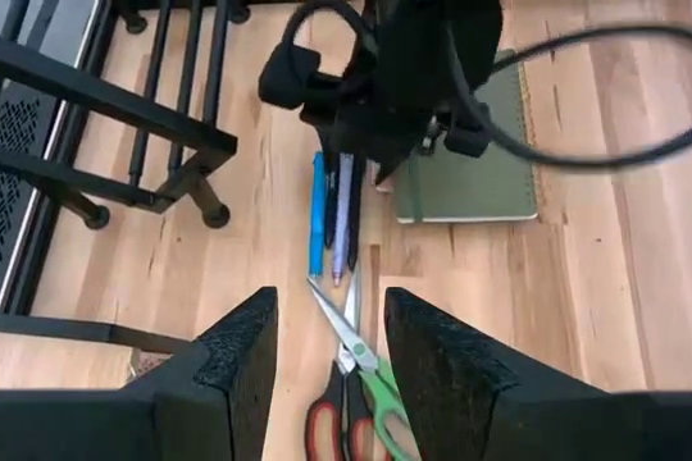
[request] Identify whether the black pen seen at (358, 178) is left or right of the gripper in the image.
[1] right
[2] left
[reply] 1
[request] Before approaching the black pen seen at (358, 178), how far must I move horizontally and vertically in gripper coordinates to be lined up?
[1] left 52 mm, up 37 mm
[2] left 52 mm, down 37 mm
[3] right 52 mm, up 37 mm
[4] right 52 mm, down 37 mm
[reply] 4
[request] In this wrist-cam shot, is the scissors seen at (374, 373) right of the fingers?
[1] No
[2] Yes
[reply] 2
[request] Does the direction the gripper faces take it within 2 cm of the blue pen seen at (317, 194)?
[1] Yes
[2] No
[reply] 2
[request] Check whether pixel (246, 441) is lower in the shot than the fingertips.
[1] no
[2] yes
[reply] 2
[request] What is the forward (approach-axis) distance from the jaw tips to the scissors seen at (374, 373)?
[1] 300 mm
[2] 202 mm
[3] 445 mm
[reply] 2
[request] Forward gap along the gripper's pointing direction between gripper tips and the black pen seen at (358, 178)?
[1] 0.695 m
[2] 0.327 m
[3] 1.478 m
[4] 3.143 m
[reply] 2
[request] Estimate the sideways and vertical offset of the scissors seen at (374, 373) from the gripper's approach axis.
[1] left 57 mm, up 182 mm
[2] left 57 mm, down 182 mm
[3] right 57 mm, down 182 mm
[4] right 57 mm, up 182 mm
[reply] 3
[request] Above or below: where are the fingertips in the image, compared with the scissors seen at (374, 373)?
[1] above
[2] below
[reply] 1
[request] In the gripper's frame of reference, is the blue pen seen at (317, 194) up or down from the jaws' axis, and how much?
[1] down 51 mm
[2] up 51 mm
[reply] 1
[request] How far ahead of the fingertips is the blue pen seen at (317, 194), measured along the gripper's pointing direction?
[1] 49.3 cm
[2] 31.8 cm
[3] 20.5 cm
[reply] 2
